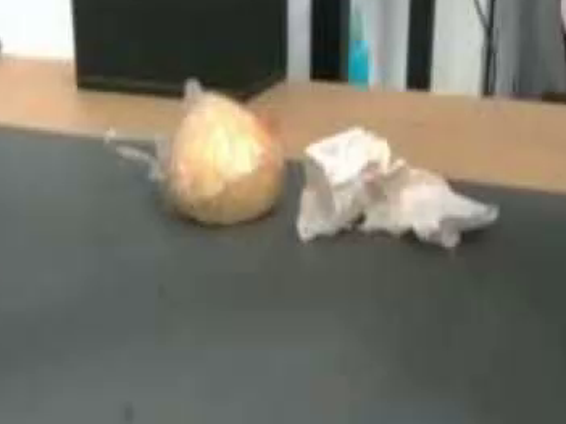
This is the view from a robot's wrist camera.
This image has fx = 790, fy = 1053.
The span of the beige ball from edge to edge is 3.0 inches.
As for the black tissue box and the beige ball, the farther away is the black tissue box.
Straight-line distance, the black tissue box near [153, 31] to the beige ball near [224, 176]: 13.5 inches.
